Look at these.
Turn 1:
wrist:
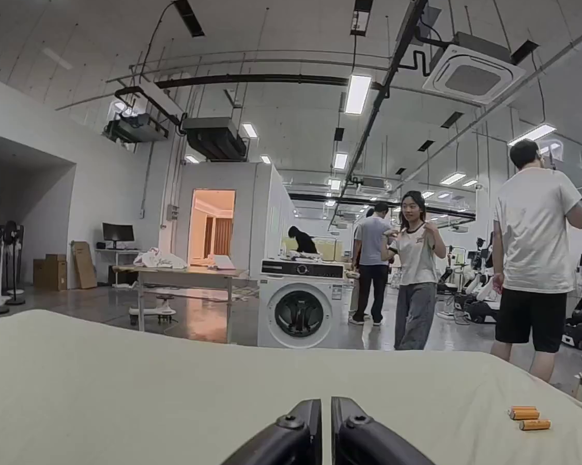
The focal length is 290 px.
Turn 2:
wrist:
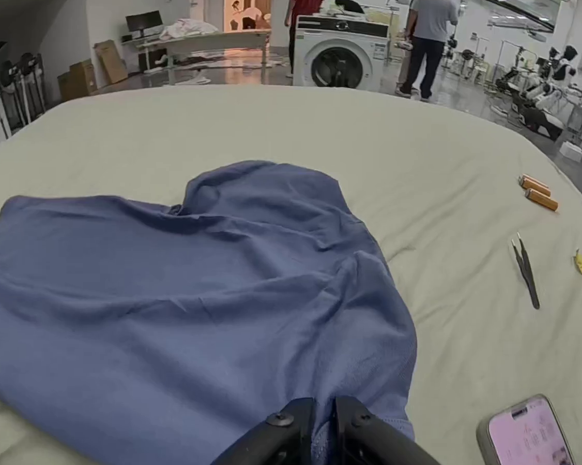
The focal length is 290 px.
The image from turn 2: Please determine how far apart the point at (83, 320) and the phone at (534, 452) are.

0.4 m.

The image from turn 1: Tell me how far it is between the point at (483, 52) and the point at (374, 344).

3.6 m.

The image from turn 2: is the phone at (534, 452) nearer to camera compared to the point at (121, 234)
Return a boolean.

True

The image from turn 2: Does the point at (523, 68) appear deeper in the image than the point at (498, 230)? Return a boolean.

True

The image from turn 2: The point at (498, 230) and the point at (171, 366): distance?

0.4 m.

